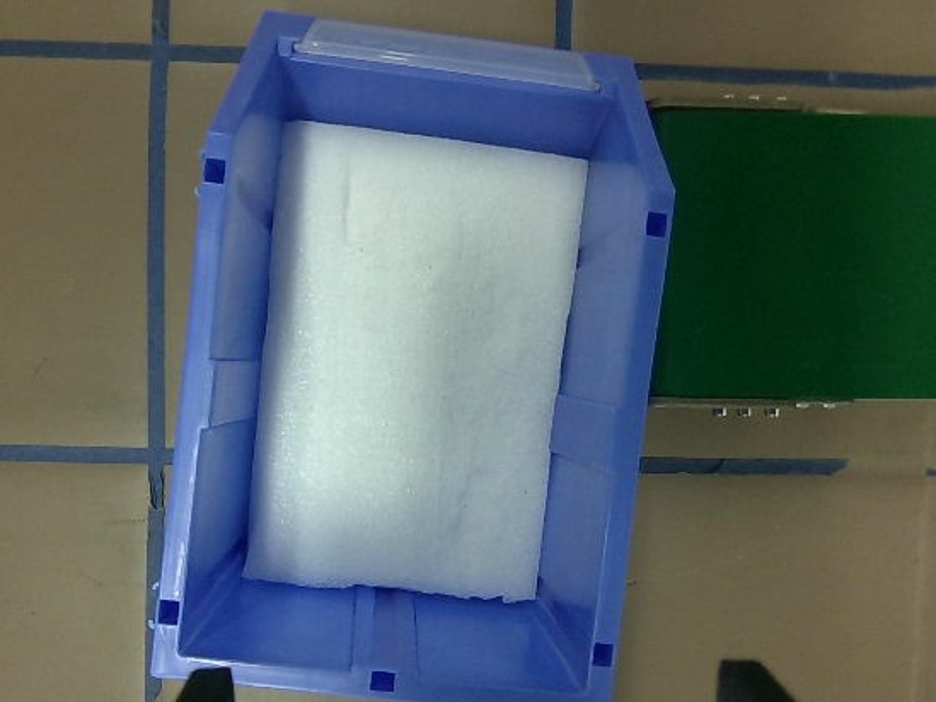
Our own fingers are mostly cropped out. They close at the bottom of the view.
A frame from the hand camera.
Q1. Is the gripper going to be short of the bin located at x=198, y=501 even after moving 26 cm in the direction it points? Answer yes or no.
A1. no

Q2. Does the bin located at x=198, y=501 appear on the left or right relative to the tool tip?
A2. To reach the bin located at x=198, y=501, the hand has to go left.

